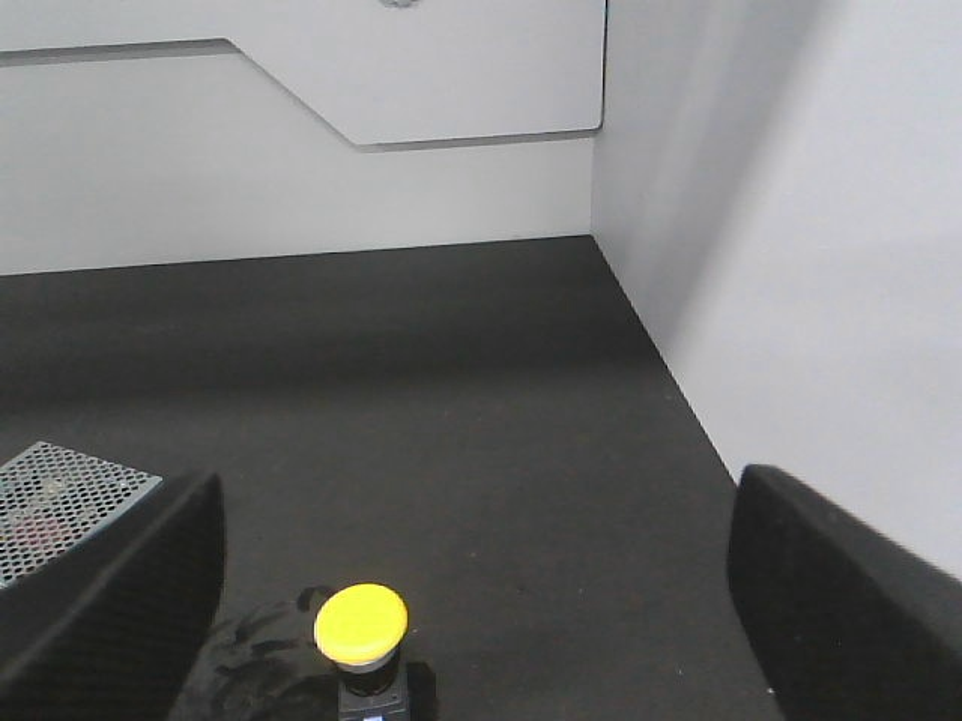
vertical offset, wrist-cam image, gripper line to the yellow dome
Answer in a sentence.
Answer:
In the tool frame, the up-or-down offset from the tool line to the yellow dome is 153 millimeters down.
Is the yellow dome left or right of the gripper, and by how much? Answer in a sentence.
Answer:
Centering the tool tip on the yellow dome calls for a sideways translation of 47 millimeters to the left.
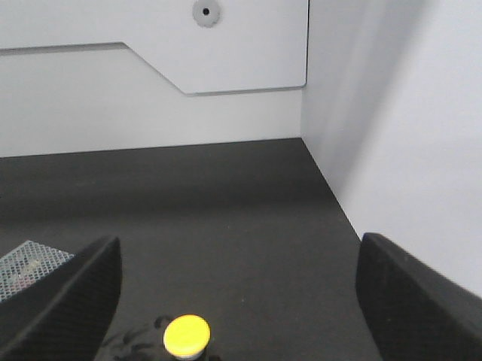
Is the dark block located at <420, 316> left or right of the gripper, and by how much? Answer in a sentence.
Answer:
Centering the tool tip on the dark block located at <420, 316> calls for a sideways translation of 40 millimeters to the right.
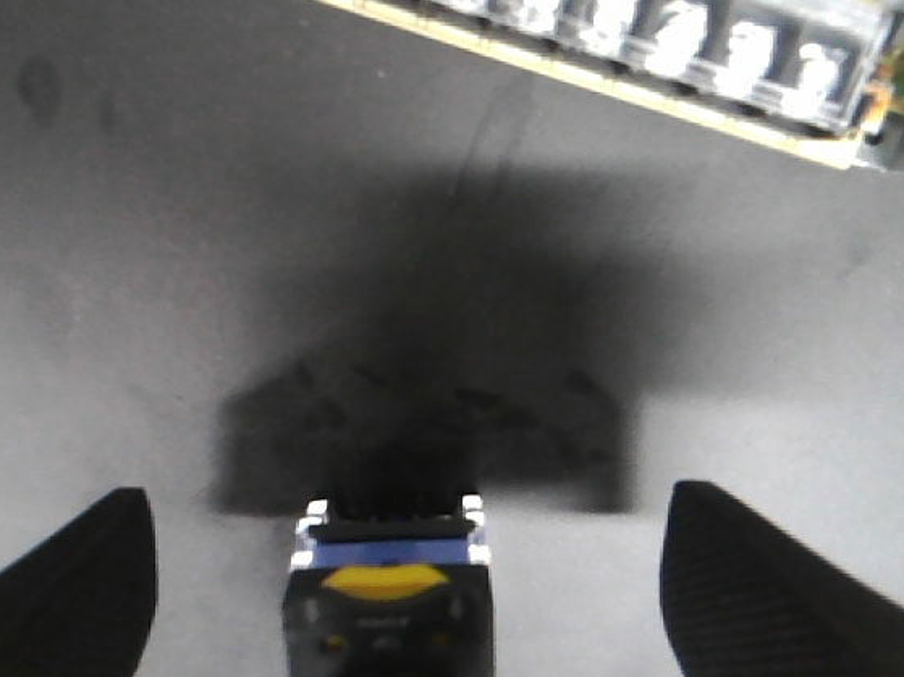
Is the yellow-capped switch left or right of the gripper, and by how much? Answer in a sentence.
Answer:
Centering the tool tip on the yellow-capped switch calls for a sideways translation of 7 millimeters to the left.
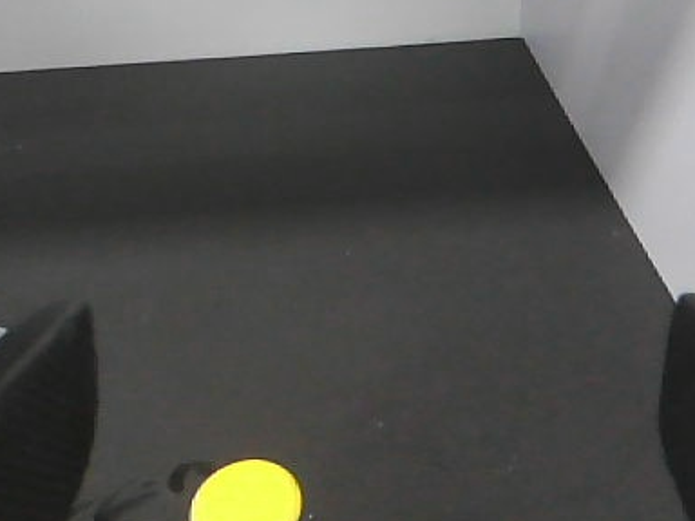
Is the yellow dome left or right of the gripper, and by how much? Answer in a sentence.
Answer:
Centering the tool tip on the yellow dome calls for a sideways translation of 45 millimeters to the left.
